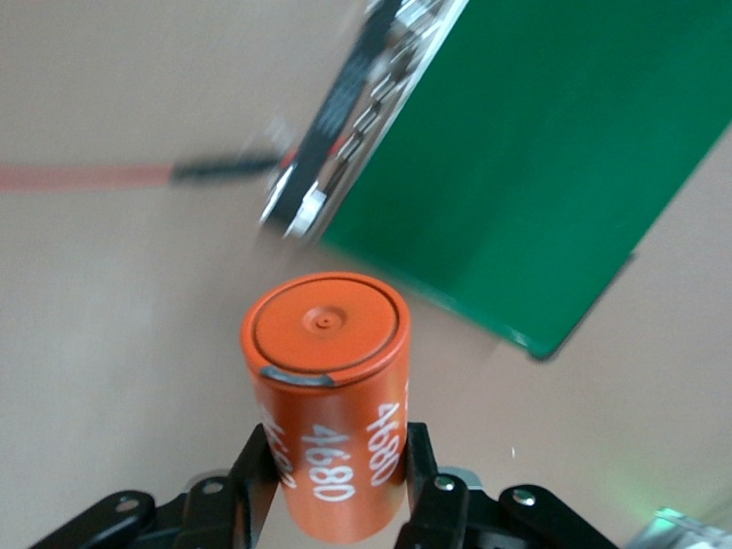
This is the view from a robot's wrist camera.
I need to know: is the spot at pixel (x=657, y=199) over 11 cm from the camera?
yes
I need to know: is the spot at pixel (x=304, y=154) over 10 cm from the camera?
yes
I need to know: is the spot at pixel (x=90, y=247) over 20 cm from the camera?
yes
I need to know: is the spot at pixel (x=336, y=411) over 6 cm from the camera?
yes
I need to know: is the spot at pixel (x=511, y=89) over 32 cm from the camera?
no
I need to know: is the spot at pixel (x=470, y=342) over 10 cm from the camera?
yes
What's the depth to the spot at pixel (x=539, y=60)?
18.7 cm
